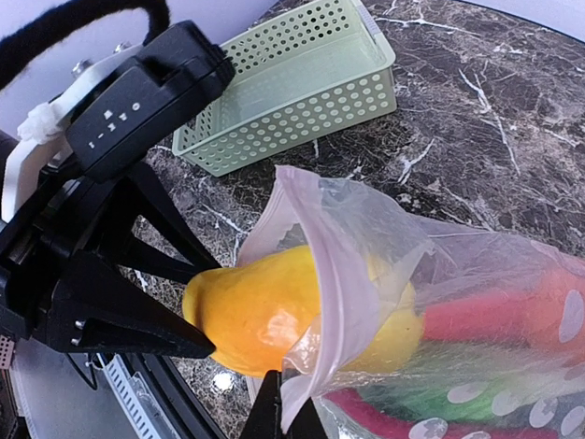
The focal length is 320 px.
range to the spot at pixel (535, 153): 10.9 in
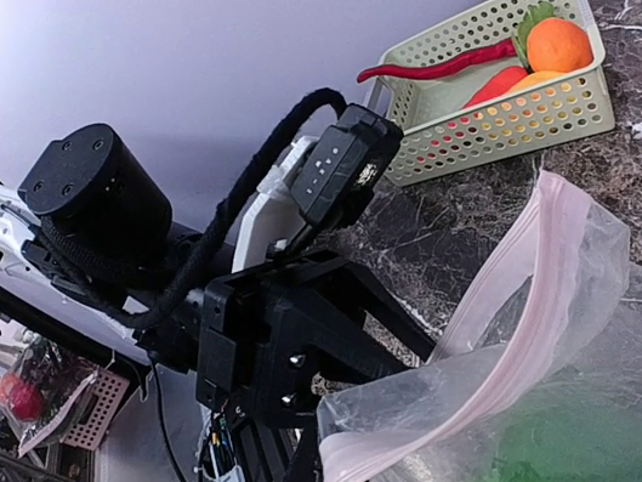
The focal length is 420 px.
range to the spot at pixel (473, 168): 16.8 in
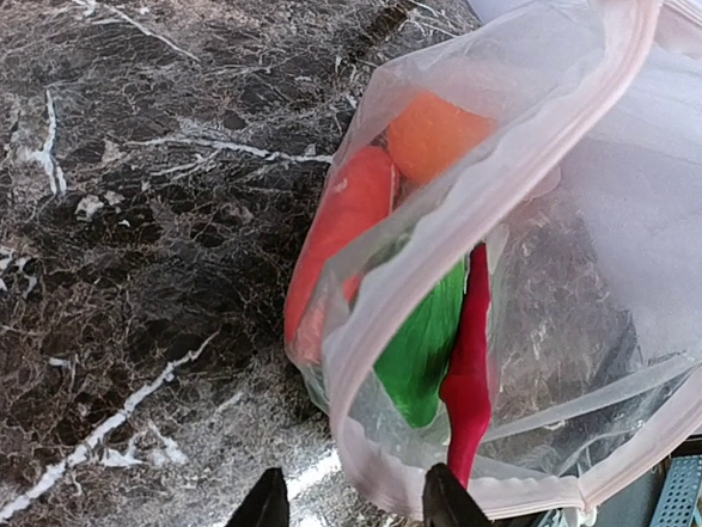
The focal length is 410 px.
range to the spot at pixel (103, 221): 7.5 in
